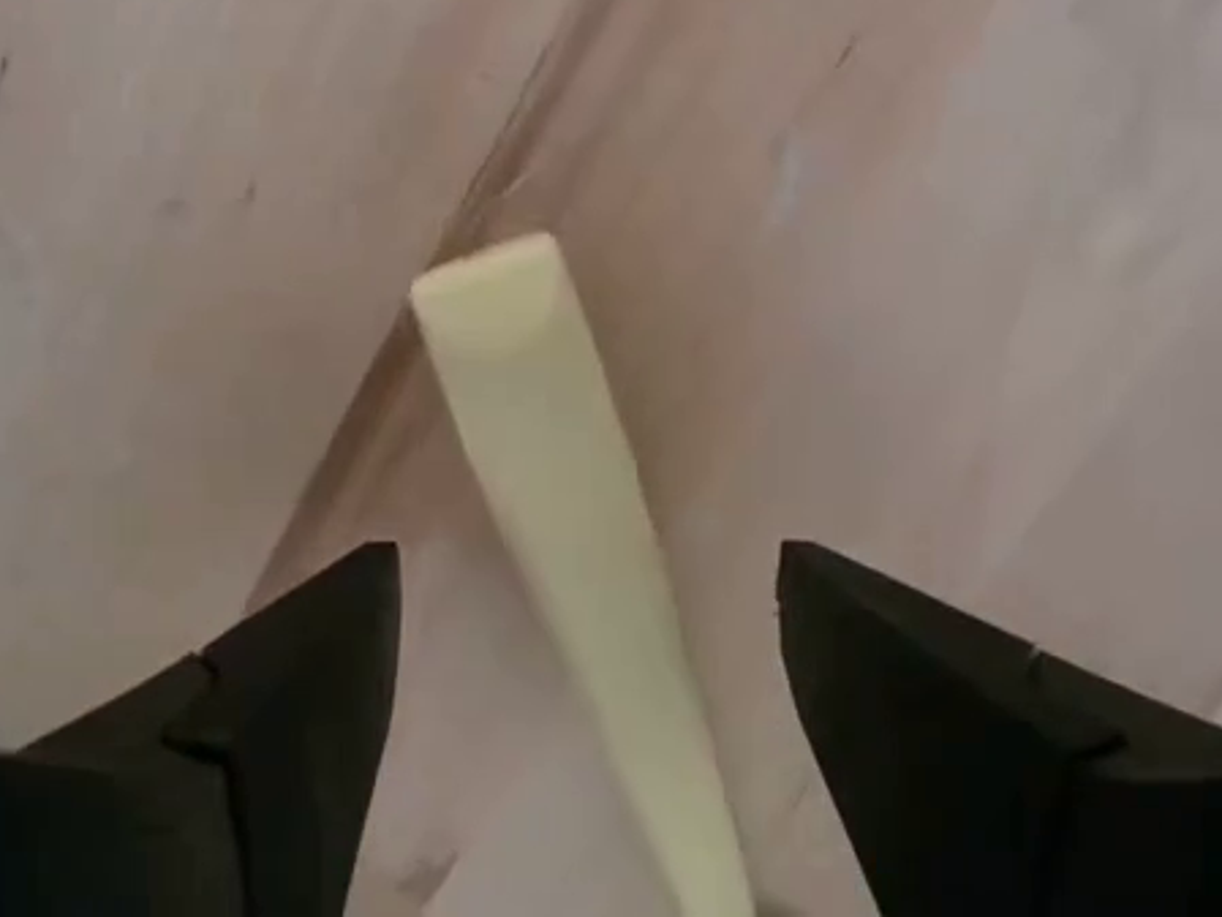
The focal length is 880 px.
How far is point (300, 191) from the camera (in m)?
0.108
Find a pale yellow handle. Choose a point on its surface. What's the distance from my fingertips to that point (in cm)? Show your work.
Where the fingertips would meet: pixel (595, 589), depth ~ 11.0 cm
Pale yellow handle: pixel (496, 303), depth ~ 10.0 cm
Ahead = object depth - fingertip depth = 10.0 - 11.0 = -1.0 cm
Right of the fingertips ~ -1.2 cm
Down from the fingertips ~ -3.4 cm
Total distance = sqrt(ahead**2 + right**2 + down**2) = sqrt((-1.0)**2 + (-1.2)**2 + (-3.4)**2) = 3.7 cm
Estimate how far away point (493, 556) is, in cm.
12.1
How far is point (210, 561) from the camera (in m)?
0.118
